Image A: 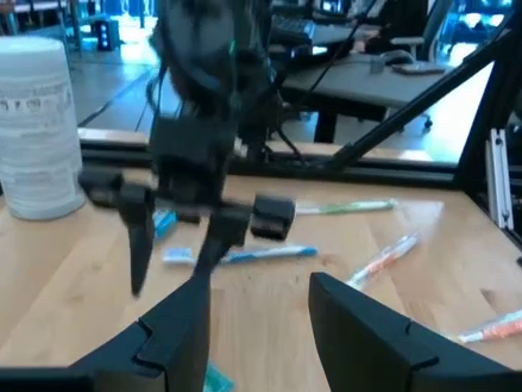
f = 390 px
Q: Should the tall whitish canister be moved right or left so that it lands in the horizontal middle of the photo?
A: right
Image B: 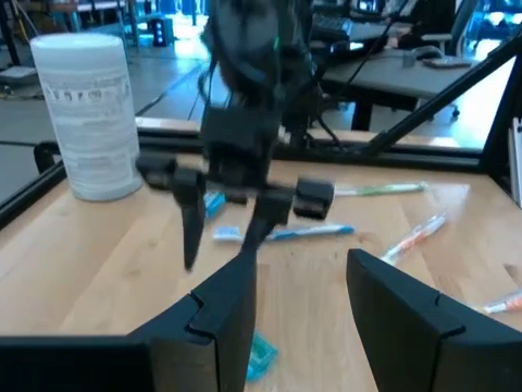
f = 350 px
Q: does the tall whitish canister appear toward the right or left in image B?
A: left
